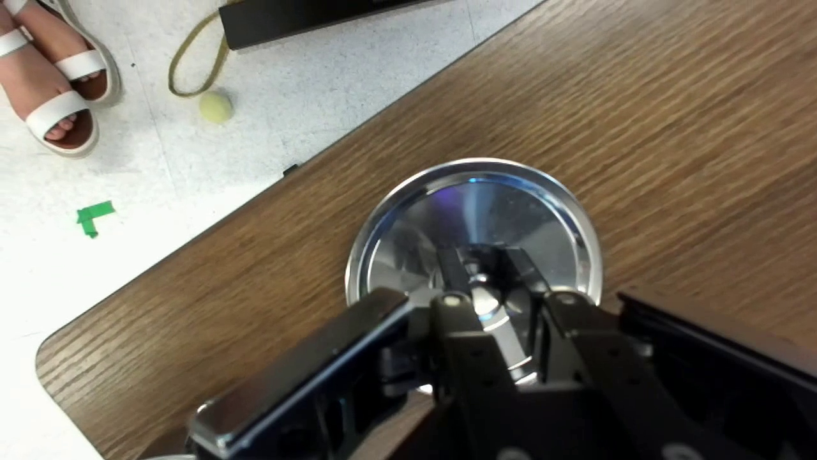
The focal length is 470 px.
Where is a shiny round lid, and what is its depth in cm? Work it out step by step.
Position in the image: (477, 200)
Edge pixels: (360, 231), (594, 231)
Span in pixels = 594 − 360 = 234 px
Real span ≈ 8.8 cm
Depth = focal length × real span / span in pixels = 470 × 8.8 / 234 = 17.7 cm
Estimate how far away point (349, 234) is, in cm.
18.6
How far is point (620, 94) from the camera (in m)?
0.175
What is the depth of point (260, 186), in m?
0.866
